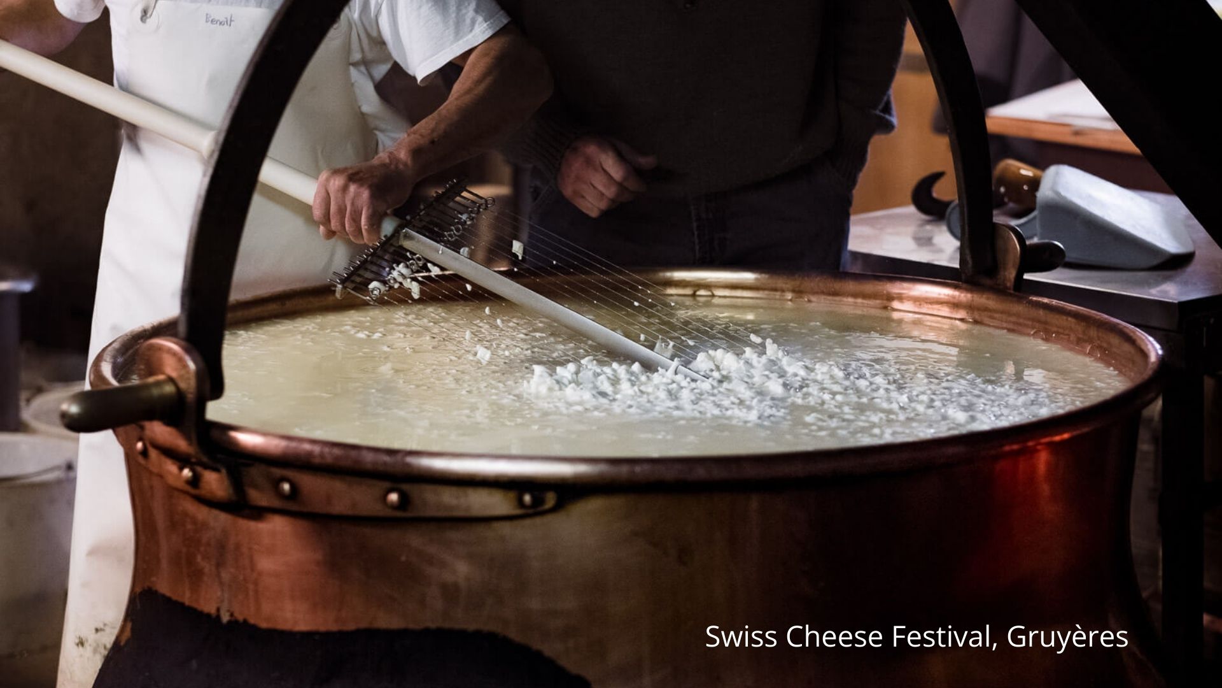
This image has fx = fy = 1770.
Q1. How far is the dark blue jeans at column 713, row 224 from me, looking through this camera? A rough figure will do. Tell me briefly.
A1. The depth is 2.4 m.

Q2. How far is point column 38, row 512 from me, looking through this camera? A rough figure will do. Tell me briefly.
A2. The depth is 2.4 m.

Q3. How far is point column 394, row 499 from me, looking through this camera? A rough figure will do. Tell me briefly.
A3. The depth is 1.4 m.

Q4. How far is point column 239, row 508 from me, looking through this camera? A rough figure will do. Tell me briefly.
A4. The depth is 1.4 m.

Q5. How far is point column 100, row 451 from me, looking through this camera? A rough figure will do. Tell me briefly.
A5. The depth is 2.1 m.

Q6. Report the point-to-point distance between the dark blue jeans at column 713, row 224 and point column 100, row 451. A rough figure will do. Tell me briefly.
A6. approx 0.8 m

